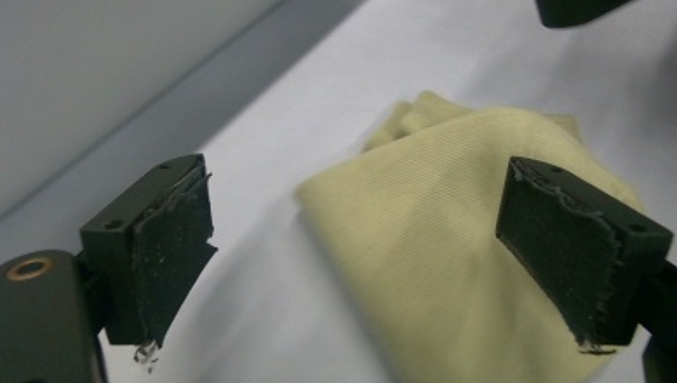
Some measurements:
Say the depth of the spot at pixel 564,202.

Roughly 6.9 centimetres.

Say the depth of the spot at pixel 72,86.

Roughly 10.7 centimetres.

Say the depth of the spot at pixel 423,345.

Roughly 10.6 centimetres.

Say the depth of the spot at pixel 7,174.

Roughly 10.7 centimetres.

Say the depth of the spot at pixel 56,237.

Roughly 11.8 centimetres.

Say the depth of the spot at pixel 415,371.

Roughly 10.5 centimetres.

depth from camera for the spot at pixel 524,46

16.8 centimetres or so.

